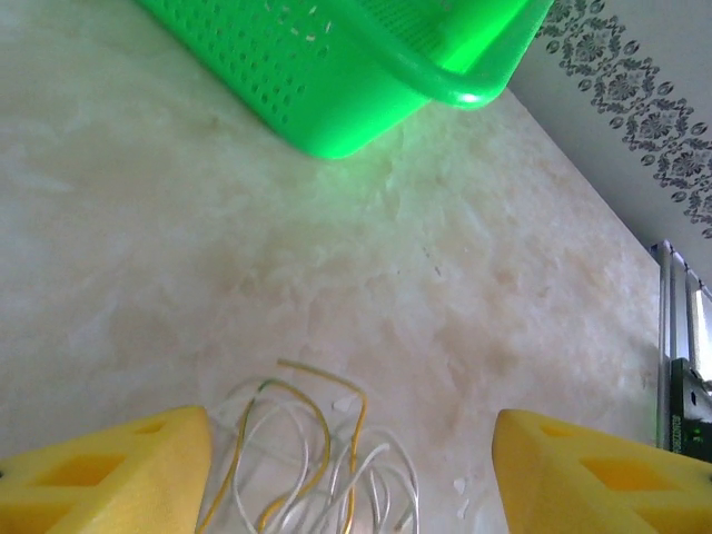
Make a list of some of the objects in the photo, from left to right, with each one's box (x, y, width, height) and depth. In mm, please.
green plastic basket: [138, 0, 415, 158], 190 mm
yellow and white wire: [197, 360, 222, 174], 171 mm

